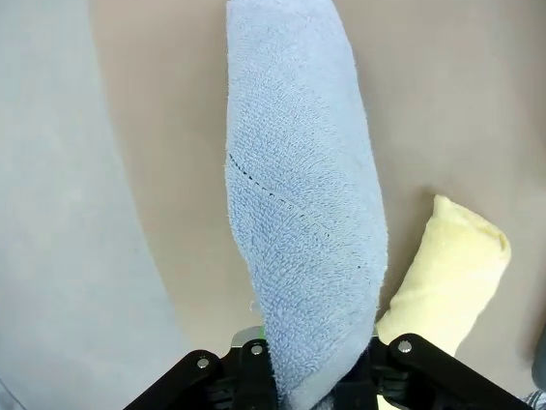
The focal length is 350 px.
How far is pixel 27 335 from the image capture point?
1860mm

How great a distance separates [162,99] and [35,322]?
2.216m

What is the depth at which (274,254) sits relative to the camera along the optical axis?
0.114 metres

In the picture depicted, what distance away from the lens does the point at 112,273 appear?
1.461m

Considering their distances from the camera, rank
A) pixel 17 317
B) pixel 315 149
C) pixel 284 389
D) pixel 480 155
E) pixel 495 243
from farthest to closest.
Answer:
pixel 17 317 → pixel 480 155 → pixel 495 243 → pixel 315 149 → pixel 284 389

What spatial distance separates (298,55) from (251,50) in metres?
0.023

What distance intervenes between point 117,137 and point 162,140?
0.157ft

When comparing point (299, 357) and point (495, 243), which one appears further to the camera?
point (495, 243)

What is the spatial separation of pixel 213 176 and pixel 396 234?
17.0 cm

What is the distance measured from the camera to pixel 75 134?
1215mm

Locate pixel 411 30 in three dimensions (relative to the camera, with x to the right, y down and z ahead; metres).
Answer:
(0.107, -0.134, 0.233)

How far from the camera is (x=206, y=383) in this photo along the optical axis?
0.097 metres

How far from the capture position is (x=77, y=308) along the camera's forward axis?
5.315ft

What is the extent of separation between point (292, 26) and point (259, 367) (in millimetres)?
148

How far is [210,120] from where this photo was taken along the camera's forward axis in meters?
0.283

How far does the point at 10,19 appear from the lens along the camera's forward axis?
1.054 metres

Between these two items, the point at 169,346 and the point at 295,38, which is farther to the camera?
the point at 169,346

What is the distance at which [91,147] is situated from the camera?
122.5cm

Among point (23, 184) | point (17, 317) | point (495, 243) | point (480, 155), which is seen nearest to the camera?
point (495, 243)

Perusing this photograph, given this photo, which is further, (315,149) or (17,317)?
(17,317)

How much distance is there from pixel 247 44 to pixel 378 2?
140mm

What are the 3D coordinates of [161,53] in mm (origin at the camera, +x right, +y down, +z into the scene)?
(-92, -127, 265)

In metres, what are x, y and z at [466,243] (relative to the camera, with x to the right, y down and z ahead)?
(0.140, 0.027, 0.227)
